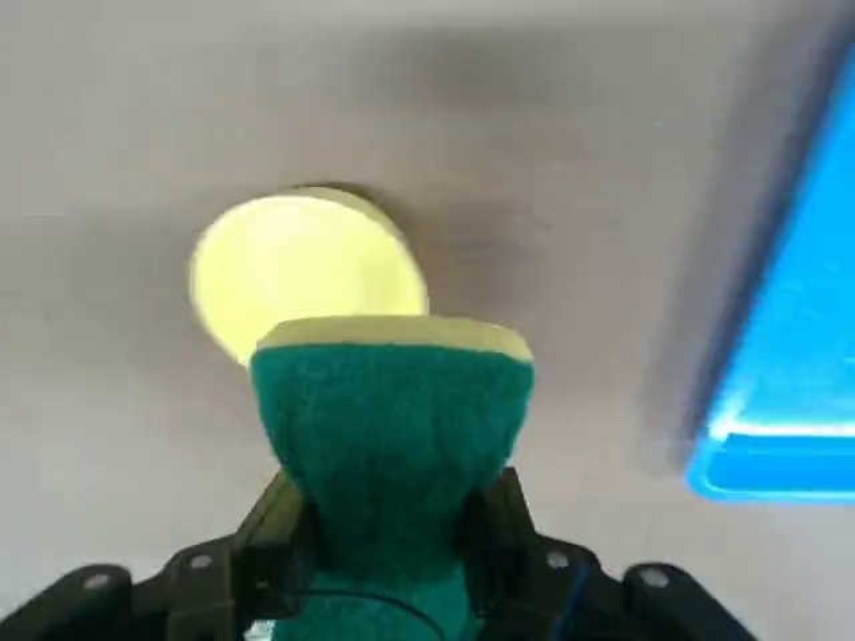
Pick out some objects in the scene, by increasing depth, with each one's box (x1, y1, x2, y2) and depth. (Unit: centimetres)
- yellow round lid: [190, 187, 428, 365]; 28.5 cm
- blue plastic tray: [687, 45, 855, 501]; 36.9 cm

